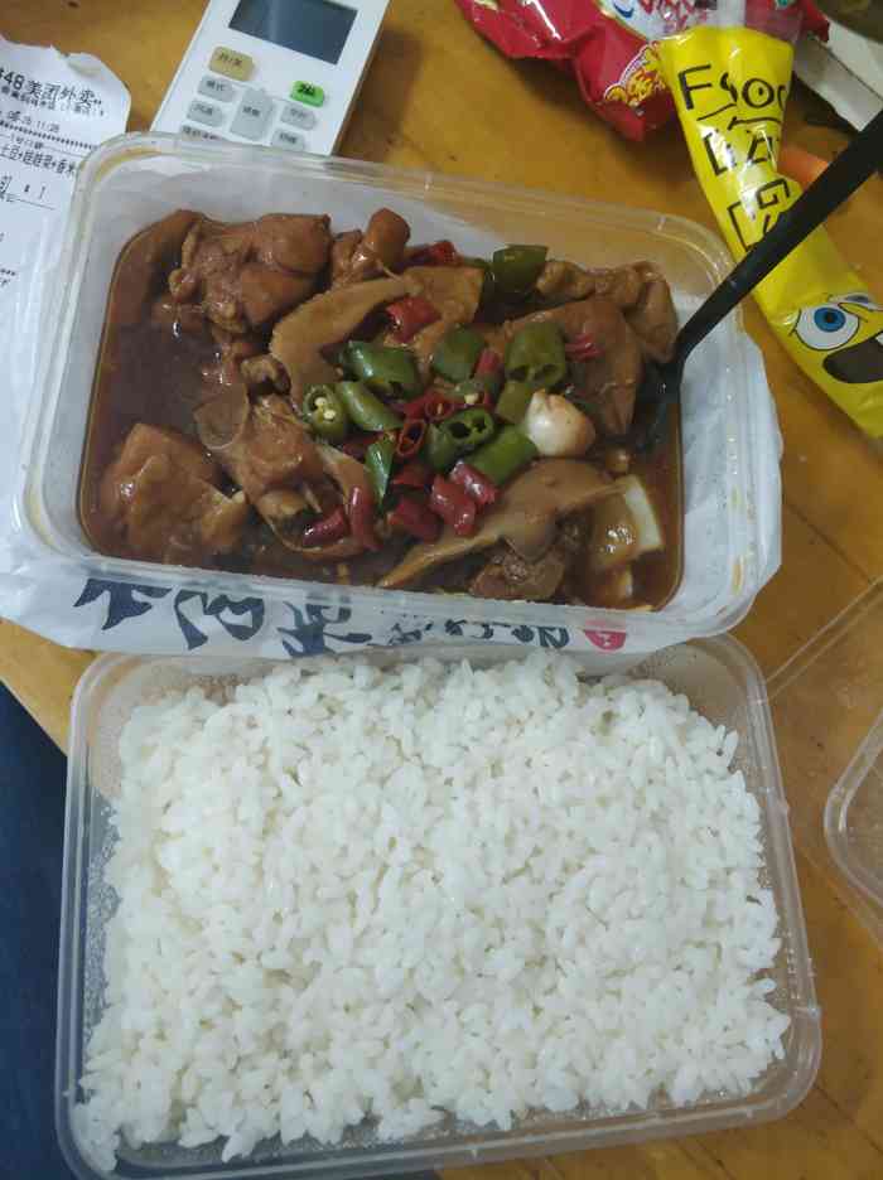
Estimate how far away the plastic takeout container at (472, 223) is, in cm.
25.2
